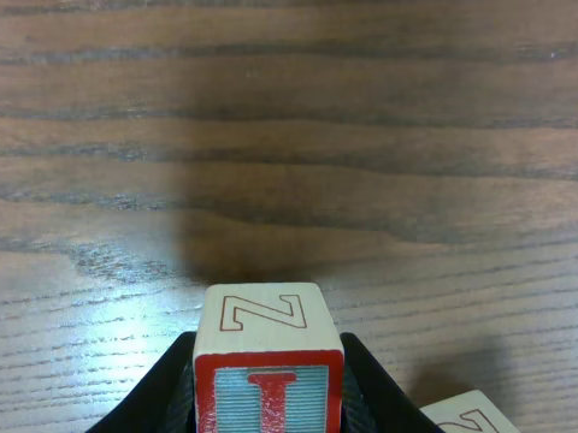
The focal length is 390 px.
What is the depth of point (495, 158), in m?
0.113
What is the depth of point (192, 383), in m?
0.079
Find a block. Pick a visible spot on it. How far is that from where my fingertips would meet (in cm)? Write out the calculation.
Where the fingertips would meet: at (261, 355), depth ≈ 9.5 cm
Block: at (269, 348), depth ≈ 7.7 cm
Ahead = object depth - fingertip depth = 7.7 - 9.5 = -1.8 cm
Right of the fingertips ≈ 0.2 cm
Down from the fingertips ≈ -0.8 cm
Distance = √(ahead² + right² + down²) = √((-1.8)² + 0.2² + (-0.8)²) = 2.0 cm
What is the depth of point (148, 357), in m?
0.119
